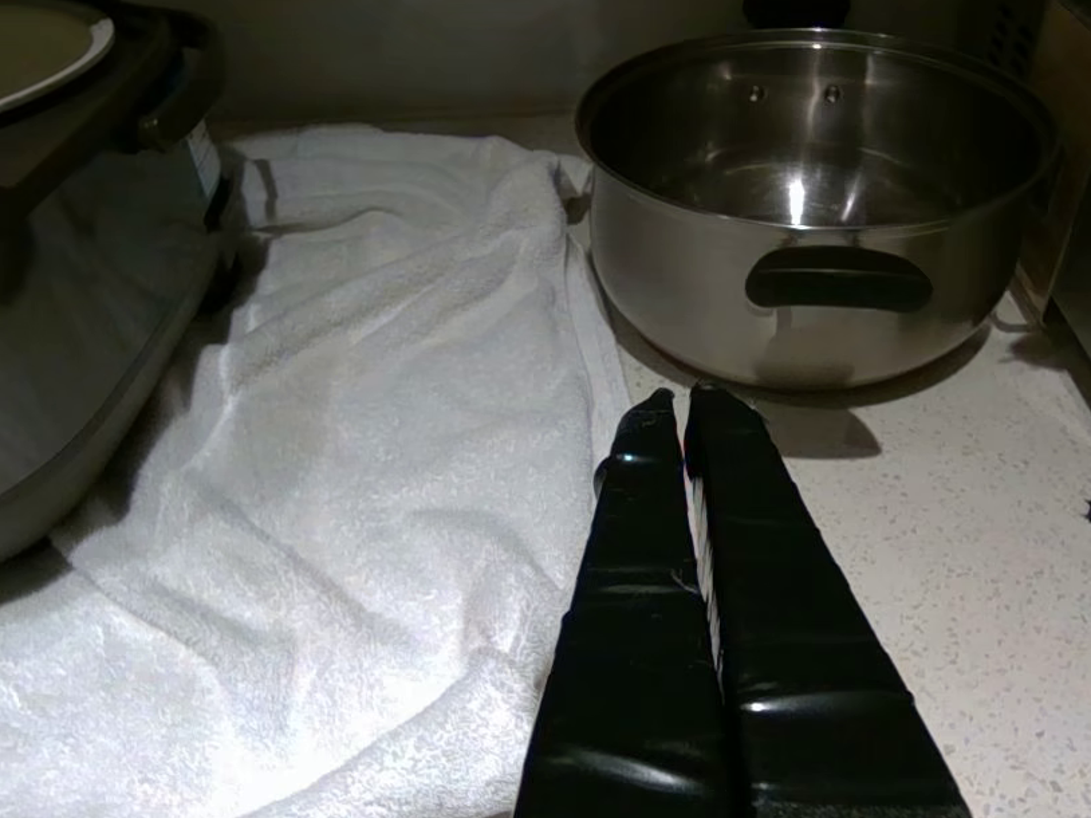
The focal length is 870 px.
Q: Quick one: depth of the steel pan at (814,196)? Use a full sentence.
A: Along the camera's viewing axis, the steel pan at (814,196) is 56 centimeters out.
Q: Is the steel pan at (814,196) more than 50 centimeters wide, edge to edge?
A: Nope
